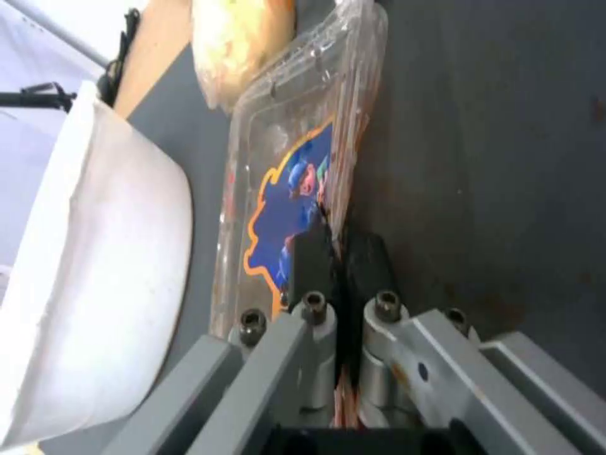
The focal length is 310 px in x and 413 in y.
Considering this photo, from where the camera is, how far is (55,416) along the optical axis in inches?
8.23

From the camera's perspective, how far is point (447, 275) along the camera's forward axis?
126 mm

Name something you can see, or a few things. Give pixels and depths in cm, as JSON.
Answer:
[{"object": "clamshell tray", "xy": [297, 170], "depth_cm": 16.8}]

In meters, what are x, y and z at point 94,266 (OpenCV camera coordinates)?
(-0.137, 0.019, 0.200)

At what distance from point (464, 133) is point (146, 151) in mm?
238

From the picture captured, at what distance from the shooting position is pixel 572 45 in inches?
4.51

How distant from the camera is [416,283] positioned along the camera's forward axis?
134 millimetres

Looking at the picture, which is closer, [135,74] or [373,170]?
[373,170]

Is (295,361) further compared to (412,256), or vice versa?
(412,256)

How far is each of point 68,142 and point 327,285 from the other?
1.118 ft

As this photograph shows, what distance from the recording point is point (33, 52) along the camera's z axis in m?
0.756

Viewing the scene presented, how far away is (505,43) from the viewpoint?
0.430 ft

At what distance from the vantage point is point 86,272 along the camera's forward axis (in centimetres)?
19.5

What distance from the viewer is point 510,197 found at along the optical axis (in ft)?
0.385

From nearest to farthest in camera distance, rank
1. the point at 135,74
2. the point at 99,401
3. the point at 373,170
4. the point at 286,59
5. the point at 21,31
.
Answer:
the point at 373,170 → the point at 286,59 → the point at 99,401 → the point at 135,74 → the point at 21,31

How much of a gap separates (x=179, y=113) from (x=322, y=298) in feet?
1.094

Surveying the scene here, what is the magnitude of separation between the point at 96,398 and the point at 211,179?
15.2 centimetres

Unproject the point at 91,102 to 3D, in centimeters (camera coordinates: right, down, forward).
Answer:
(-15.6, -6.8, 22.3)
